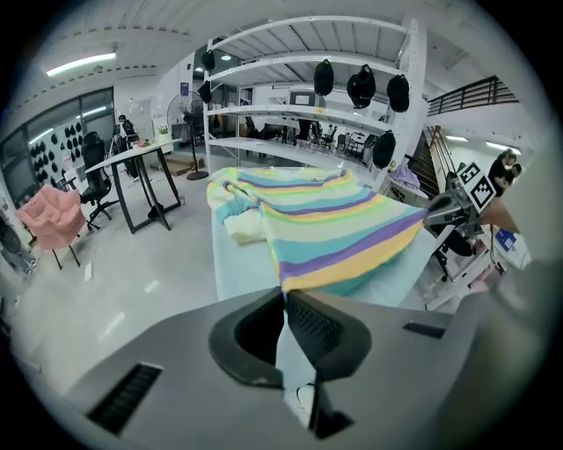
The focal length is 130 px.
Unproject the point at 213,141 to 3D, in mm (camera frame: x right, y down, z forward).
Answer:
(-860, -1026, 1400)

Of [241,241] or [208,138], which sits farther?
[208,138]

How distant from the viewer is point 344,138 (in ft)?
15.302

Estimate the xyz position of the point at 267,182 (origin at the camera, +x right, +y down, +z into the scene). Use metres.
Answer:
(-0.045, -0.133, 0.414)

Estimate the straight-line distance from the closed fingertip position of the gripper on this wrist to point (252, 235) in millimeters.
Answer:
120

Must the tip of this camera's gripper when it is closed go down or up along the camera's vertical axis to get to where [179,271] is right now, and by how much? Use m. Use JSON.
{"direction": "down", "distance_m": 0.289}

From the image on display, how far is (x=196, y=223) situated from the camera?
1.169 metres

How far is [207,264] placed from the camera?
33.88 inches

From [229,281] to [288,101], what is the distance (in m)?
1.445

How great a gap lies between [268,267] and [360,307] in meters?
0.130

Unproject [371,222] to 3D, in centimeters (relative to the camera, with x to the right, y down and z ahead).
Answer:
(19.6, -0.1, 25.8)

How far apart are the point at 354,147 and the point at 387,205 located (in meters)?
5.918

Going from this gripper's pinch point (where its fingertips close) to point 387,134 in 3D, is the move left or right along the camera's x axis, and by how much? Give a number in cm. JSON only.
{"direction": "right", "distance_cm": 67.1}

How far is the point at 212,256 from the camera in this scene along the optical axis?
92.6cm

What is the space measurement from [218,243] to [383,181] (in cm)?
128.4

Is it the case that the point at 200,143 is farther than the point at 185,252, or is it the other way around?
the point at 200,143

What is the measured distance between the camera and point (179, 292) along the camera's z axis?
671 mm

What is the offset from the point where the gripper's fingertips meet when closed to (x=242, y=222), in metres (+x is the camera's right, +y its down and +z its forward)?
(-0.077, -0.055, 0.115)

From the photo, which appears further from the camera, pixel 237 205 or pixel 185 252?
pixel 185 252

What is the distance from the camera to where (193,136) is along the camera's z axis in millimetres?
1737

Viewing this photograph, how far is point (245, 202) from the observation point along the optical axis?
0.253 meters

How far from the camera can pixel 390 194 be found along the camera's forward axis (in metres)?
1.427

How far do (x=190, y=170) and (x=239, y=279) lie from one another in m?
3.011

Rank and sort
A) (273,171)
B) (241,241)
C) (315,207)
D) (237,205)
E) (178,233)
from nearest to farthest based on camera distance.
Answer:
(241,241) < (237,205) < (315,207) < (273,171) < (178,233)

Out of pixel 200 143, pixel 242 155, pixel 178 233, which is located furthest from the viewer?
pixel 200 143

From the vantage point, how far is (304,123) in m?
2.117

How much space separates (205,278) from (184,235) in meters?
0.520
